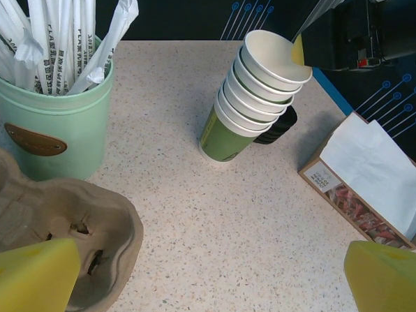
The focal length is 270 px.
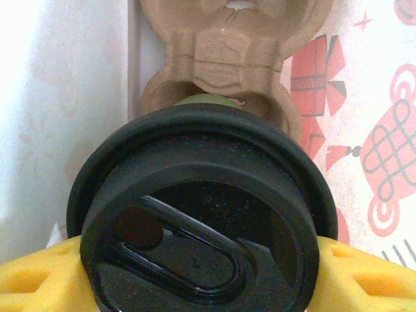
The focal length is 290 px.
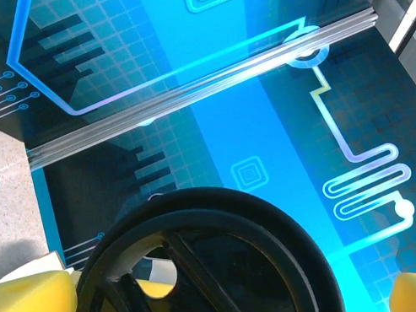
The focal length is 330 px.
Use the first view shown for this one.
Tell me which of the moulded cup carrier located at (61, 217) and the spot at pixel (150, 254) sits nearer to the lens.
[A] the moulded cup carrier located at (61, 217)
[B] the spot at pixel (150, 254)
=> A
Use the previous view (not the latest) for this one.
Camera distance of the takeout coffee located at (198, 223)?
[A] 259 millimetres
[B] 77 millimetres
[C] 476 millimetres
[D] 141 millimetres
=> B
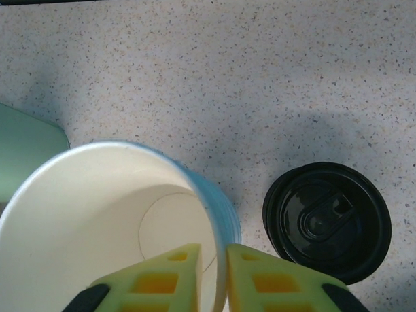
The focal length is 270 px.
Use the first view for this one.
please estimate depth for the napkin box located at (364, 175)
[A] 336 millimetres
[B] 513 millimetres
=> B
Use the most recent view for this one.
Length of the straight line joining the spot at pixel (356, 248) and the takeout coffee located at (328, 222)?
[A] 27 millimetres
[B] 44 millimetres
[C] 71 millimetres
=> A
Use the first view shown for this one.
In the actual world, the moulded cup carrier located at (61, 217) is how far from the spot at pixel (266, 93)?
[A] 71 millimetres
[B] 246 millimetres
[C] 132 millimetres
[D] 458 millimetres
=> B
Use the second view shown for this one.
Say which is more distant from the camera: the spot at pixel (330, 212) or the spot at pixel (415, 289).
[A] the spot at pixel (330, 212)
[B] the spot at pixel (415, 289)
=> A
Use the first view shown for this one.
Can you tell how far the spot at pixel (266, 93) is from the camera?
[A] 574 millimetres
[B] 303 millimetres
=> B
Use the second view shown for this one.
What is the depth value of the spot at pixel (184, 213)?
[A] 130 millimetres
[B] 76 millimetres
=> B
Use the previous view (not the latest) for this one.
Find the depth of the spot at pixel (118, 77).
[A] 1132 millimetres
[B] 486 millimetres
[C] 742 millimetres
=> C
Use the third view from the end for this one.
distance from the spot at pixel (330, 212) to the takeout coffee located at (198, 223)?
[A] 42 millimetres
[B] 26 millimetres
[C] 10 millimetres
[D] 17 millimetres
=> A
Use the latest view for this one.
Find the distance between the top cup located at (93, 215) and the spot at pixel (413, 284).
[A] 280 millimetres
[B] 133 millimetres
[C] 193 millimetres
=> A
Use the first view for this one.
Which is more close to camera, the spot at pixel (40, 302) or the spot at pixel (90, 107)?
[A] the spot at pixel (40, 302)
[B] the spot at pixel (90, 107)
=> A
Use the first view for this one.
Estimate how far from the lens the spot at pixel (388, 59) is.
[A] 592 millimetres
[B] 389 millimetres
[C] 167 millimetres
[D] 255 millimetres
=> D
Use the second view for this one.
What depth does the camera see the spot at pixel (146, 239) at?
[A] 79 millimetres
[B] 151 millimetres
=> A
